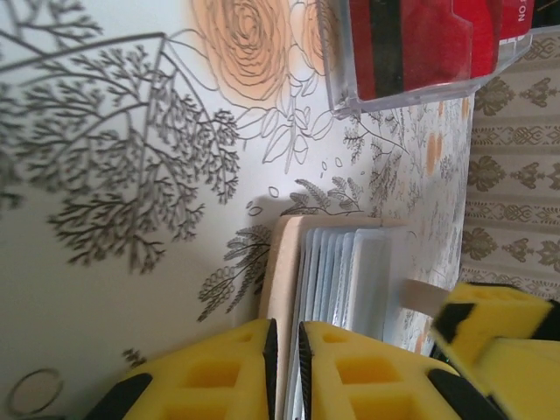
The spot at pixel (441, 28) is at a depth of 11.5 centimetres.
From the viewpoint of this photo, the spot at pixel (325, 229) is 10.9 centimetres away.
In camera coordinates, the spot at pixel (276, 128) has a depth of 10.4 centimetres.
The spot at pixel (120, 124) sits 6.2 centimetres from the camera.
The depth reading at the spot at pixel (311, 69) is 11.8 centimetres.
